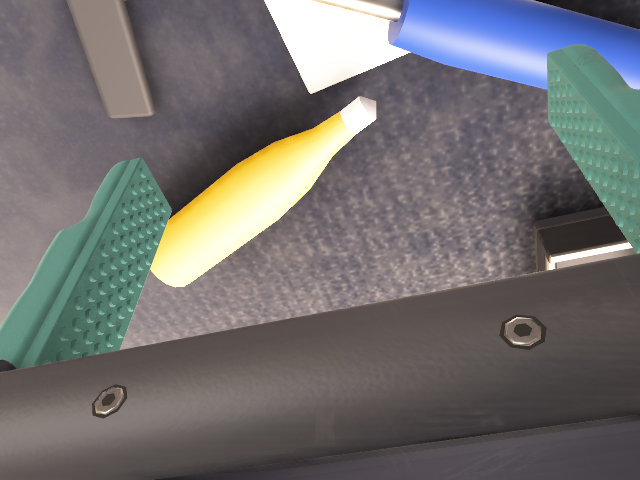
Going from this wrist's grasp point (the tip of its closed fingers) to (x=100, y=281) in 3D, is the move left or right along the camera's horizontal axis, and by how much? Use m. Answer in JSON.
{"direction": "left", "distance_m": 0.055}

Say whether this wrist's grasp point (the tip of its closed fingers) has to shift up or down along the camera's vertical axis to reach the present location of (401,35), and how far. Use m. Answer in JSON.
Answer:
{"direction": "up", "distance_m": 0.072}

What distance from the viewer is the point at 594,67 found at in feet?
0.394

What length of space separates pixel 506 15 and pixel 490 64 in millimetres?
24

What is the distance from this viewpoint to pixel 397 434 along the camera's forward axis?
0.054 meters

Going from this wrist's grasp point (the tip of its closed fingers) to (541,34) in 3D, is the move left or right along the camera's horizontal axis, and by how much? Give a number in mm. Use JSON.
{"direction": "right", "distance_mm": 103}

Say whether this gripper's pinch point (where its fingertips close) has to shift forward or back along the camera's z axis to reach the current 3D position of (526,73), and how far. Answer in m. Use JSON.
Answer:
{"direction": "forward", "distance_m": 0.126}

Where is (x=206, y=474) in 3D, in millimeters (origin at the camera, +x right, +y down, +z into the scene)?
(-12, 25, 57)

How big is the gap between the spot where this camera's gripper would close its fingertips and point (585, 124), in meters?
0.062

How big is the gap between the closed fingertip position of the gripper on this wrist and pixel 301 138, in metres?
0.171

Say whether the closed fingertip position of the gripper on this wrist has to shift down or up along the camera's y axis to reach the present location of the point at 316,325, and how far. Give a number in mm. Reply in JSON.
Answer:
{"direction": "down", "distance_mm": 39}

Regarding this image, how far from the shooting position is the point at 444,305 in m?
0.064

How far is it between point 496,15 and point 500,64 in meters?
0.024

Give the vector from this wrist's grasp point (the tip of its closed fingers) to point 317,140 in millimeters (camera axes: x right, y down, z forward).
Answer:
(-7, -30, 163)

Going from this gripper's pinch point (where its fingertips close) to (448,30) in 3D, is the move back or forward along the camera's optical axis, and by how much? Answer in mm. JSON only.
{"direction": "forward", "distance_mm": 109}

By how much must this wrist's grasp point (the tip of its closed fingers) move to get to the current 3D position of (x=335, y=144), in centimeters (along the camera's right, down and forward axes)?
(0.4, -2.7, 16.3)

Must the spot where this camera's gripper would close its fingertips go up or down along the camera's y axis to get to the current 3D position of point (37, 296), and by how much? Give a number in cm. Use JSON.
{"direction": "down", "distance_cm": 4.0}

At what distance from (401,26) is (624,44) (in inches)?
4.50

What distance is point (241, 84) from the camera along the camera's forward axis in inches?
12.71

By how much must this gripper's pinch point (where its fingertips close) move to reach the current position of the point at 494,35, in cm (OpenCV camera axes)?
(7.9, -7.1, 11.1)
